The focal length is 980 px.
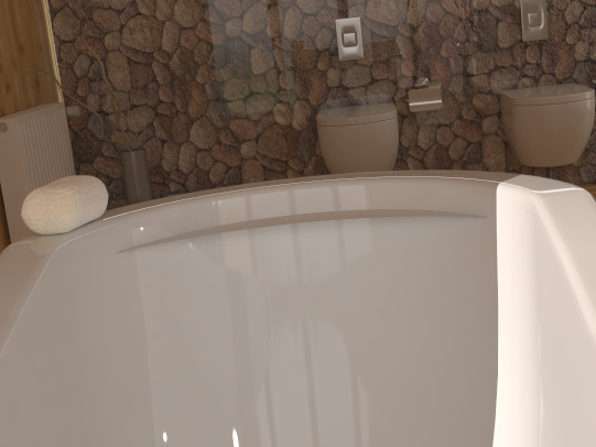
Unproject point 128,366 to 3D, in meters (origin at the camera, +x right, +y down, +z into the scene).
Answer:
(-0.27, 0.23, 1.58)

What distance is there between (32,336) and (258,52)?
11.7ft

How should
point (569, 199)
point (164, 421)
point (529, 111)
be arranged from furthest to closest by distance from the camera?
point (529, 111), point (164, 421), point (569, 199)

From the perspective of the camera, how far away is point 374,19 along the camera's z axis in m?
4.67

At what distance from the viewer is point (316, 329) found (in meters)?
1.72

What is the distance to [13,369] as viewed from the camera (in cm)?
124

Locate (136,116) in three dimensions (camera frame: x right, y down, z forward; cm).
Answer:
(-80, -53, 484)

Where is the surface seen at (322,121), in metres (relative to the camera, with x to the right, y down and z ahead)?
(0.11, -0.46, 4.36)

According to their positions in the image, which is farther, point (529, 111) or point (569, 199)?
point (529, 111)

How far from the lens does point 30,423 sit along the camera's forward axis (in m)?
1.27

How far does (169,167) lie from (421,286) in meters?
3.37

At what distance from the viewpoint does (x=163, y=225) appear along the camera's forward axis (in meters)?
1.64

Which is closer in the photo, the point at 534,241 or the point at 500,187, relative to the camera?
the point at 534,241

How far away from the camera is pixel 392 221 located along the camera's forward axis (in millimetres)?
1661

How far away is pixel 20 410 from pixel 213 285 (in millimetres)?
505

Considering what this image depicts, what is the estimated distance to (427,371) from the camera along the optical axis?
5.41 ft

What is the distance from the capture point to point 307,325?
1716 millimetres

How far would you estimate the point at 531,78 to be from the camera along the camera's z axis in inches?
185

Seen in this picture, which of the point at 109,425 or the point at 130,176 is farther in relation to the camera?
the point at 130,176

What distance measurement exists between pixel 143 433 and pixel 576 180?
3.63m

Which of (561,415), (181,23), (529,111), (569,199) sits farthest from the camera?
(181,23)

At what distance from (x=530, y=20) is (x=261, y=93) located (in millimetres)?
1332

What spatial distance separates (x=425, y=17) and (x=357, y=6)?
0.33 m
